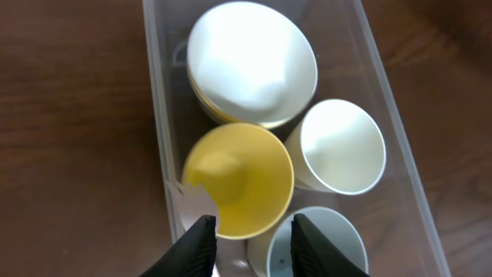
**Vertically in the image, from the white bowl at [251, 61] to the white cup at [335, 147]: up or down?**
Down

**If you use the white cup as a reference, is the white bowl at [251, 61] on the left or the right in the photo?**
Left

